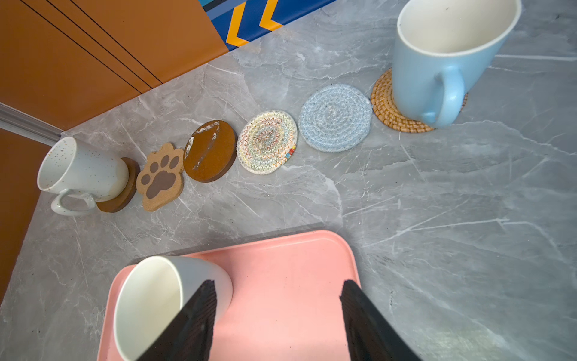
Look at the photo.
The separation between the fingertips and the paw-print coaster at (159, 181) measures 0.365 meters.
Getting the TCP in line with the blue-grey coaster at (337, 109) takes 0.086 meters to the right and 0.034 meters up.
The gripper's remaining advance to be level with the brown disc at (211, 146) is 0.277 meters.
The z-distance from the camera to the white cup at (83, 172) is 0.329 meters.
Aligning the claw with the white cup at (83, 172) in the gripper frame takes 0.319 meters to the left and 0.057 meters down.
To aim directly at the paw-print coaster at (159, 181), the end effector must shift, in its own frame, down.
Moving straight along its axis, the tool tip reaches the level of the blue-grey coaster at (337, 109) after 0.243 meters.
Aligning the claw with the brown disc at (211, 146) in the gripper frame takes 0.118 meters to the left and 0.030 meters down.
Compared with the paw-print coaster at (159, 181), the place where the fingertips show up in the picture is lower.
